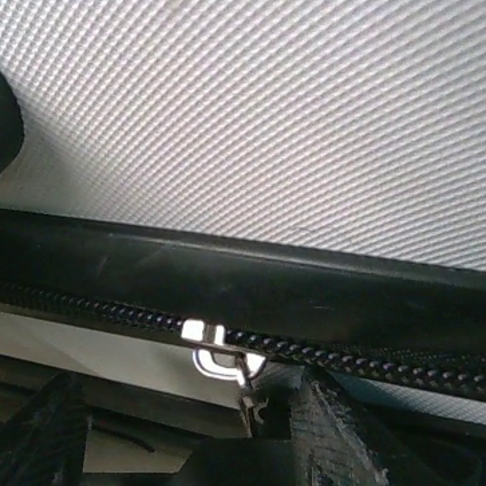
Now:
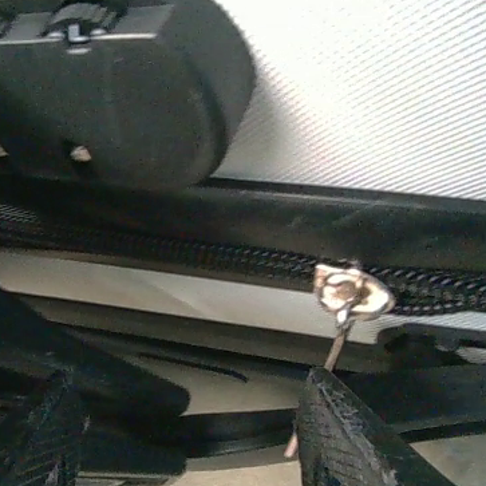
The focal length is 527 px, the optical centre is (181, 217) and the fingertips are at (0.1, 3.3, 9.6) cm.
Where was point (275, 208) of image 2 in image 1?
[81, 246]
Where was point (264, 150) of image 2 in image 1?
[58, 182]
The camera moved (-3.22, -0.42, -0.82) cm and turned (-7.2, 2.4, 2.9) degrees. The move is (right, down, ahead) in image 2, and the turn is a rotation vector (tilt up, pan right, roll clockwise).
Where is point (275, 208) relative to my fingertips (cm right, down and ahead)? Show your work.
Match in image 1: (81, 246)
Lens distortion: small
With the camera's turn undone = (81, 246) rotated by (7.2, -2.4, -2.9) degrees = (58, 185)
Parallax in x = 58 - 275 = -217 px
Pixels from centre = 58 - 181 = -123 px
Depth = (focal length * move right - pixels from centre * move ahead) / parallax = (527 * (-3.22) - (-123) * (-0.82)) / (-217) = (-1696.94 - 100.86) / (-217) = -1797.8 / (-217) = 8.3 cm
Right of the camera = (x - centre x) * depth / focal length = (275 - 181) * 8.3 / 527 = 1.5 cm
Down from the camera = (y - centre y) * depth / focal length = (208 - 217) * 8.3 / 527 = -0.1 cm
From the fingertips = (right, down, depth) - fingertips = (1.5, -0.1, 8.3) - (0.1, 3.3, 9.6) = (1.4, -3.4, -1.3) cm
Is that point where the fingertips would close? no
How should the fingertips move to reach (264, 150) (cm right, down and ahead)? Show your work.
Match in image 1: (58, 182)
Lens distortion: small
With the camera's turn undone = (58, 182) rotated by (7.2, -2.4, -2.9) degrees = (29, 121)
Parallax in x = 29 - 264 = -235 px
Pixels from centre = 29 - 181 = -152 px
Depth = (focal length * move right - pixels from centre * move ahead) / parallax = (527 * (-3.22) - (-152) * (-0.82)) / (-235) = (-1696.94 - 124.64) / (-235) = -1821.58 / (-235) = 7.8 cm
Right of the camera = (x - centre x) * depth / focal length = (264 - 181) * 7.8 / 527 = 1.2 cm
Down from the camera = (y - centre y) * depth / focal length = (150 - 217) * 7.8 / 527 = -1.0 cm
From the fingertips = (right, down, depth) - fingertips = (1.2, -1.0, 7.8) - (0.1, 3.3, 9.6) = (1.1, -4.3, -1.8) cm
Is that point where the fingertips would close? no
